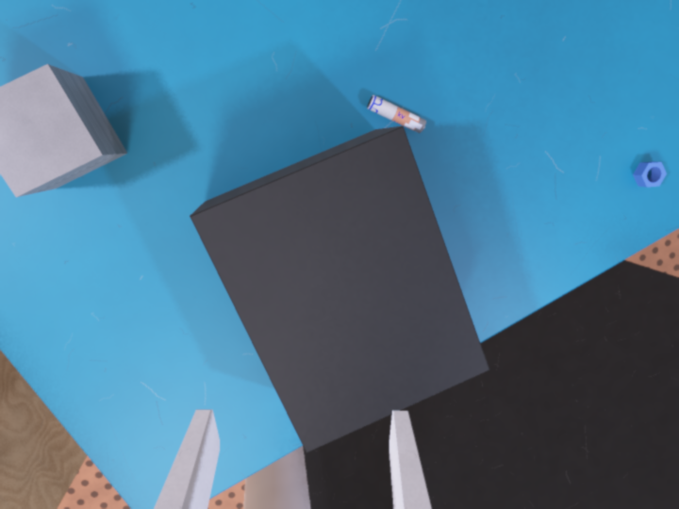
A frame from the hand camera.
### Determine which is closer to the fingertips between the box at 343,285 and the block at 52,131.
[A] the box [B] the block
[A] the box

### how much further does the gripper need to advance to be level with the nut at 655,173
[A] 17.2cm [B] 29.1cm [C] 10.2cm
[B] 29.1cm

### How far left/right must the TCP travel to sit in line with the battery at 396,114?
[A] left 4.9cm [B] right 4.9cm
[B] right 4.9cm

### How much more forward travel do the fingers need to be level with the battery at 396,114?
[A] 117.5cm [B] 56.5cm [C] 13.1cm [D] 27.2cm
[D] 27.2cm

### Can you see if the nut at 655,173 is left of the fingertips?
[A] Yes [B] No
[B] No

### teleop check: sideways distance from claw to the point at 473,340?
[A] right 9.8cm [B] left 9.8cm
[A] right 9.8cm

